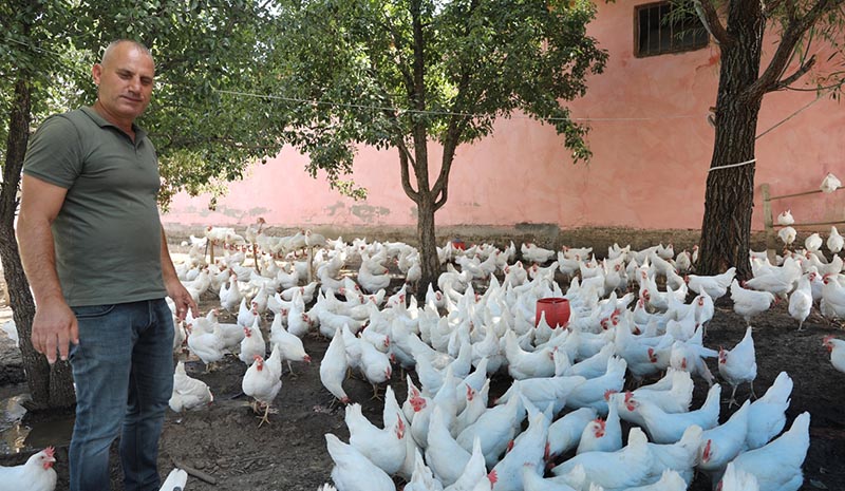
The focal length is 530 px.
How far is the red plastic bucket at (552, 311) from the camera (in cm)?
465.6
